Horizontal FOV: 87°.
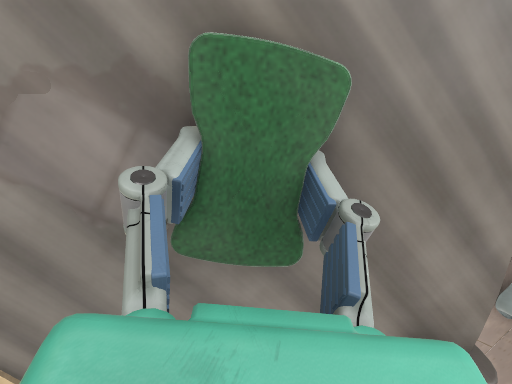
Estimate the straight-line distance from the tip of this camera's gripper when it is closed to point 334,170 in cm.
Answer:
5.5

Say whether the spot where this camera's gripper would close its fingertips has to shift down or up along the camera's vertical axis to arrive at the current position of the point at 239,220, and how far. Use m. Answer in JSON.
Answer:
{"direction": "down", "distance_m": 0.024}

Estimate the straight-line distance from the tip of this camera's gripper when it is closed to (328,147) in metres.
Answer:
0.05

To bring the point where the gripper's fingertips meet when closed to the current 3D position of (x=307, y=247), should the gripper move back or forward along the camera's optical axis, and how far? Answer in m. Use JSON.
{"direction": "forward", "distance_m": 0.043}

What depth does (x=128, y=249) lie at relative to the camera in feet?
0.24

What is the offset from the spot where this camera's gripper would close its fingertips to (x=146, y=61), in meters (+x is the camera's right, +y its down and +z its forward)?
(-0.050, -0.051, 0.001)

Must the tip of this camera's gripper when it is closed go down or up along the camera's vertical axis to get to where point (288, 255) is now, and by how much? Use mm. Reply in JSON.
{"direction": "down", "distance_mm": 42}

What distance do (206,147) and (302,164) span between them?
0.04 meters

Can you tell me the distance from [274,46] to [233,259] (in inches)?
3.65

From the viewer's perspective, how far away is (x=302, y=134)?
0.364 ft

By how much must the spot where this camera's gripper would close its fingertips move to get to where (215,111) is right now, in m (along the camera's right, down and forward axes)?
(-0.014, -0.021, -0.022)

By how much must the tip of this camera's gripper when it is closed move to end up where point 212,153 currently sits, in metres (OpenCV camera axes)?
(-0.016, -0.005, -0.017)

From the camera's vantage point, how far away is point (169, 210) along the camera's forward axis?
0.328ft

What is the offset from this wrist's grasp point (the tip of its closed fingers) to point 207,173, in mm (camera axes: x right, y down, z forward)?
(-18, 3, -14)

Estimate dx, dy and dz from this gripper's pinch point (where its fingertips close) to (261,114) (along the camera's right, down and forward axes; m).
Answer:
(0.004, -0.020, -0.019)

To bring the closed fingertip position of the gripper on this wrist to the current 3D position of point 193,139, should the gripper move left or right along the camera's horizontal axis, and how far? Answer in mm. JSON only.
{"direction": "left", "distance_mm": 24}

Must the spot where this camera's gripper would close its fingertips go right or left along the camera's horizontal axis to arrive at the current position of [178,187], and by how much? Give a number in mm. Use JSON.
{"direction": "left", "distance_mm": 25}

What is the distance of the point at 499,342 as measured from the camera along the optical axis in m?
1.00

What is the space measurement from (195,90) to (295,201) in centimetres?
6.2

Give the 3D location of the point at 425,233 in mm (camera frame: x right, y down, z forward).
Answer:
(110, 27, 174)
